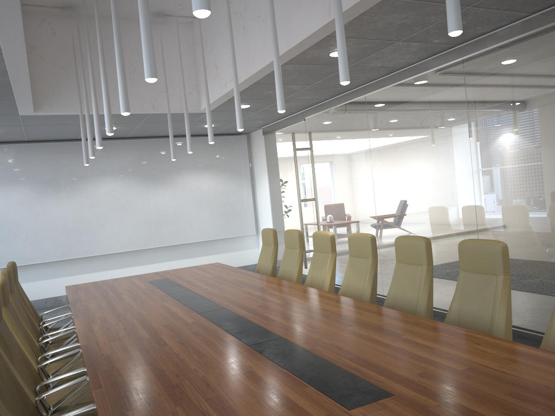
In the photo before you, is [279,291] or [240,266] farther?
[240,266]

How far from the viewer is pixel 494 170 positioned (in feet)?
18.5

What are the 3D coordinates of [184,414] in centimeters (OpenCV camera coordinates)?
(-45, 100, 232)

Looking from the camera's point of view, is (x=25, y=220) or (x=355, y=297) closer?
(x=355, y=297)

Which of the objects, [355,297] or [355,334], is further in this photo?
[355,297]

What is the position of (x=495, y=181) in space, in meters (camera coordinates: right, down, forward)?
(2.55, -0.31, 5.63)

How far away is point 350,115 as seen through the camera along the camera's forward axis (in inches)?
318

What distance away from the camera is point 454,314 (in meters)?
3.87

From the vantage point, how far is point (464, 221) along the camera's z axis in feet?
20.0

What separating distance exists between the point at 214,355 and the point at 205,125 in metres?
7.55

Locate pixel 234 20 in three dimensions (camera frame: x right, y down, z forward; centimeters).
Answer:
(-59, -258, 662)

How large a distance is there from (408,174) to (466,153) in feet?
3.61

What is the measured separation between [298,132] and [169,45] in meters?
3.04

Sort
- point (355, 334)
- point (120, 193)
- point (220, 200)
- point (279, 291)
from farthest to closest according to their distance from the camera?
point (220, 200) → point (120, 193) → point (279, 291) → point (355, 334)

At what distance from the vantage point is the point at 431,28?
5.11m

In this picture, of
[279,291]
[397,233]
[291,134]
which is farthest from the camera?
[291,134]

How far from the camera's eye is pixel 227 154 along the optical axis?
11730 millimetres

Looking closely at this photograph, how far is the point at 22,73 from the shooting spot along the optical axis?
17.2 ft

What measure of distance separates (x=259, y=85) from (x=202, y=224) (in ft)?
17.1

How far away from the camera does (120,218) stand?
10622 millimetres

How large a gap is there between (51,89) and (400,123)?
529 cm

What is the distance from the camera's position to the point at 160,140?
1103 cm

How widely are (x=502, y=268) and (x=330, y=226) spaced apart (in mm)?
5482
